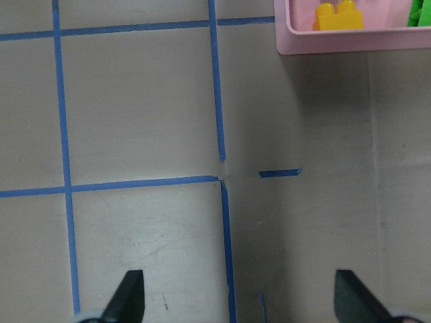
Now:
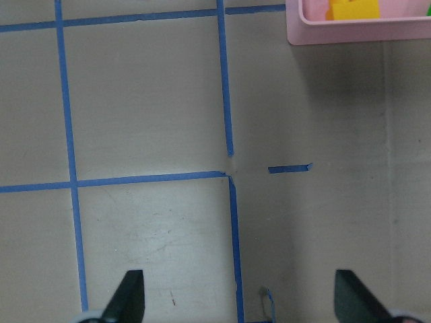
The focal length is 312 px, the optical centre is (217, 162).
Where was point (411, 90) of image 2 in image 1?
[395, 98]
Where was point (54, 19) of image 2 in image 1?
[52, 28]
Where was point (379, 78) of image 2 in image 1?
[364, 86]
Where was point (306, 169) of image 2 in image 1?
[296, 173]
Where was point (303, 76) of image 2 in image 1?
[292, 84]
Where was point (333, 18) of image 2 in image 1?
[319, 28]
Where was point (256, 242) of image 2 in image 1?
[247, 246]
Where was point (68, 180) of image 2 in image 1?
[62, 185]
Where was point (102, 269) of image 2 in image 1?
[95, 274]
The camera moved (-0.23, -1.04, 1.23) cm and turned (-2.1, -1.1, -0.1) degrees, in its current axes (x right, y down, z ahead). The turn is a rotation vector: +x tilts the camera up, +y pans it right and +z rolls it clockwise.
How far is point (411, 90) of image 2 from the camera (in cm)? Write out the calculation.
In image 1: (395, 98)
Lens distortion: small
Corrected for the turn = (395, 98) rotated by (2.1, 1.1, 0.1) degrees = (405, 86)
Shift in x = 405 − 411 = -6 px, too small to triangulate
Estimated depth ≈ 46.6 cm
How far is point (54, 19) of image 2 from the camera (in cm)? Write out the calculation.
In image 1: (52, 28)
Lens distortion: small
Corrected for the turn = (52, 28) rotated by (2.1, 1.1, 0.1) degrees = (57, 15)
Shift in y = 15 − 19 = -4 px, too small to triangulate
Estimated depth ≈ 46.3 cm
